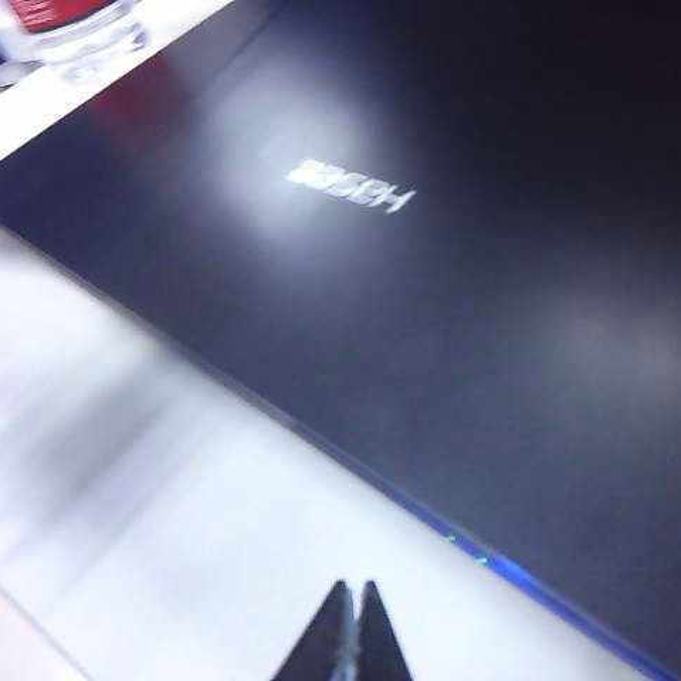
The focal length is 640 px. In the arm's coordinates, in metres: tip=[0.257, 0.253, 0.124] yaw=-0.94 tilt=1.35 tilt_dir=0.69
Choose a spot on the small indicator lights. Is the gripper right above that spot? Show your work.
Small indicator lights: pixel (451, 538)
Spot straight below the gripper: (410, 667)
Offset right in the picture ≈ 0.007 m
Offset up in the picture ≈ 0.027 m
Picture right, in the arm's axes = (cos(yaw), sin(yaw)) = (cos(-0.94), sin(-0.94)) = (0.590, -0.808)
Picture up, in the arm's axes = (-sin(yaw), cos(yaw)) = (0.808, 0.590)
Move = offset right × picture right + offset up × picture up = 0.007 × (0.590, -0.808) + 0.027 × (0.808, 0.590) = (0.026, 0.010) m
New position = tip + move = (0.257, 0.253) + (0.026, 0.010) = (0.283, 0.263) m
Distance to move = √(0.026² + 0.010²) = 0.028 m
Lined up (within 0.02 m)? 0.028 ≥ 0.02, so no
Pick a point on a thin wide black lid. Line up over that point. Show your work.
Thin wide black lid: pixel (521, 256)
Spot straight below the gripper: (410, 667)
Offset right in the picture ≈ 0.032 m
Offset up in the picture ≈ 0.102 m
Picture right, in the arm's axes = (cos(yaw), sin(yaw)) = (cos(-0.94), sin(-0.94)) = (0.590, -0.808)
Picture up, in the arm's axes = (-sin(yaw), cos(yaw)) = (0.808, 0.590)
Move = offset right × picture right + offset up × picture up = 0.032 × (0.590, -0.808) + 0.102 × (0.808, 0.590) = (0.101, 0.034) m
New position = tip + move = (0.257, 0.253) + (0.101, 0.034) = (0.358, 0.287) m
Distance to move = √(0.101² + 0.034²) = 0.107 m
Already lined up (within 0.02 m)? 0.107 ≥ 0.02, so no
